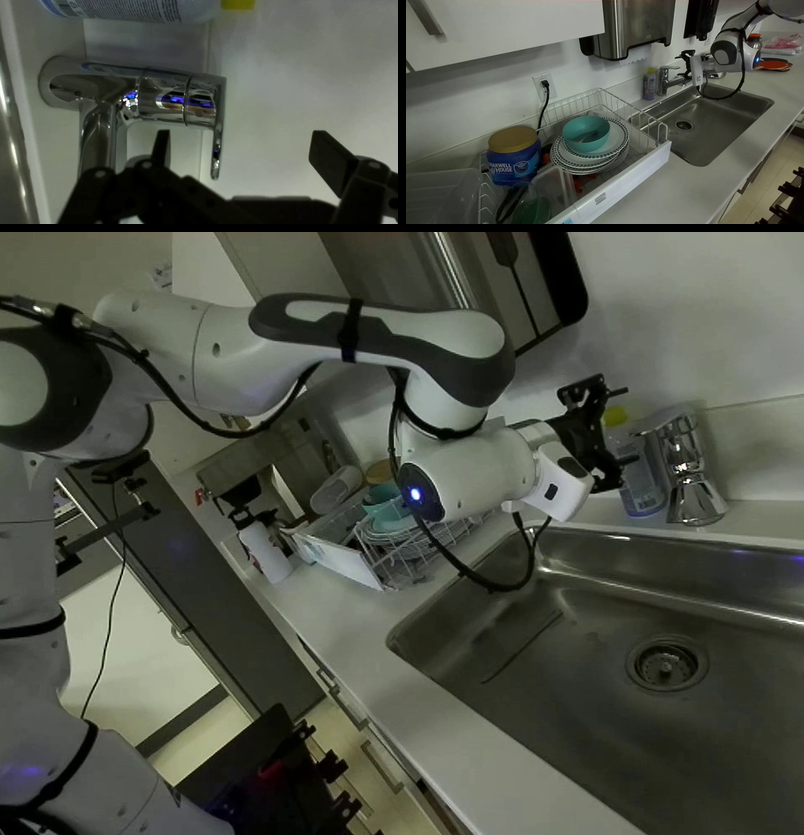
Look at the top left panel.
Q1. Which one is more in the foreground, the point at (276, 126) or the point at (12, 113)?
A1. the point at (12, 113)

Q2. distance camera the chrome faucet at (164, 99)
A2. around 23.9cm

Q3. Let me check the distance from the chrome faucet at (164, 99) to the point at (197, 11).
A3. around 8.2cm

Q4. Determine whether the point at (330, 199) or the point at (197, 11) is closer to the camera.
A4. the point at (197, 11)

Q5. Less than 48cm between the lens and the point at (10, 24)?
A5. yes

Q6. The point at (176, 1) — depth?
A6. around 21.4cm

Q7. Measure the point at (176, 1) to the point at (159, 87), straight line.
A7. around 7.5cm

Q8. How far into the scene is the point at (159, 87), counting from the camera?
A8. around 24.1cm

